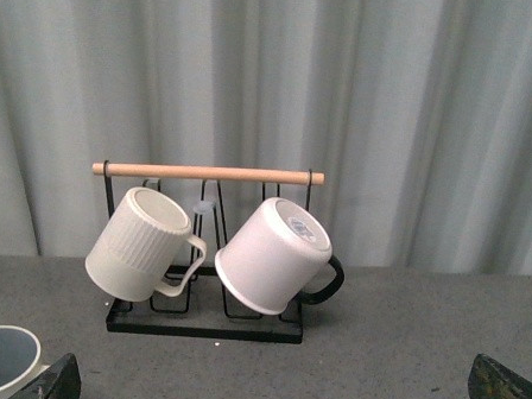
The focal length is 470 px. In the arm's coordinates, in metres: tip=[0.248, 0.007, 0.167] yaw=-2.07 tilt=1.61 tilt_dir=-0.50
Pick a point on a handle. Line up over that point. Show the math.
Handle: pixel (309, 298)
Spot straight below the gripper: below the picture
Gap right in the picture ≈ 0.078 m
Gap up in the picture ≈ 0.362 m
Picture right, in the arm's axes = (cos(yaw), sin(yaw)) = (cos(-2.07), sin(-2.07)) = (-0.479, -0.878)
Picture up, in the arm's axes = (-sin(yaw), cos(yaw)) = (0.878, -0.479)
Move = gap right · picture right + gap up · picture up = 0.078 · (-0.479, -0.878) + 0.362 · (0.878, -0.479) = (0.280, -0.242) m
Target = tip + move = (0.248, 0.007) + (0.280, -0.242) = (0.528, -0.235) m
Length of the move = √(0.280² + (-0.242)²) = 0.370 m
Lined up before the move (within 0.02 m)? 0.370 ≥ 0.02, so no
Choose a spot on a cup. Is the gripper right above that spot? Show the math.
Cup: pixel (137, 247)
Spot straight below the gripper: below the picture
Gap right in the picture ≈ -0.099 m
Gap up in the picture ≈ 0.340 m
Picture right, in the arm's axes = (cos(yaw), sin(yaw)) = (cos(-2.07), sin(-2.07)) = (-0.479, -0.878)
Picture up, in the arm's axes = (-sin(yaw), cos(yaw)) = (0.878, -0.479)
Move = gap right · picture right + gap up · picture up = -0.099 · (-0.479, -0.878) + 0.340 · (0.878, -0.479) = (0.346, -0.076) m
Target = tip + move = (0.248, 0.007) + (0.346, -0.076) = (0.594, -0.069) m
Length of the move = √(0.346² + (-0.076)²) = 0.354 m
Lined up (within 0.02 m)? 0.354 ≥ 0.02, so no
